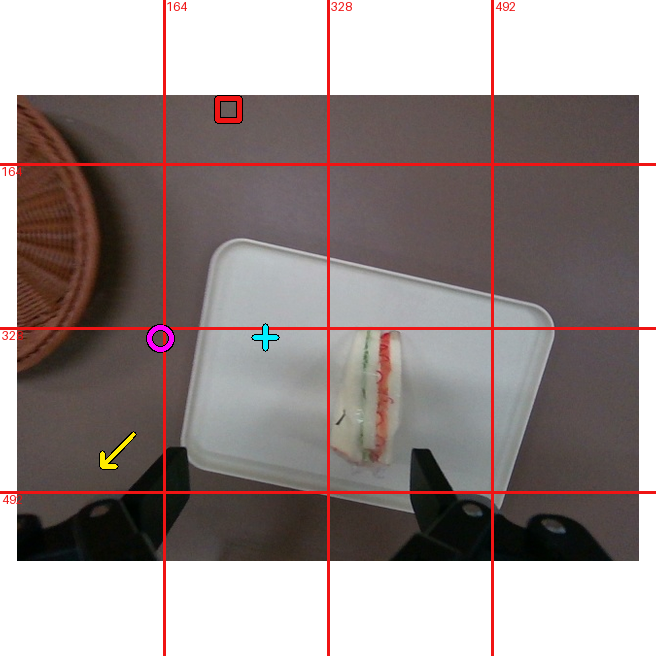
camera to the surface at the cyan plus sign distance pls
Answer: 16.4 in
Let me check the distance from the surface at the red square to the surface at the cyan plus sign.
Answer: 9.5 in
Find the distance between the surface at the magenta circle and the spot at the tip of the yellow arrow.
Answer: 6.8 in
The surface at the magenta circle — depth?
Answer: 16.5 in
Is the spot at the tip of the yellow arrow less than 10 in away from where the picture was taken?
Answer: no
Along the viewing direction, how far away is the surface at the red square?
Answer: 15.2 in
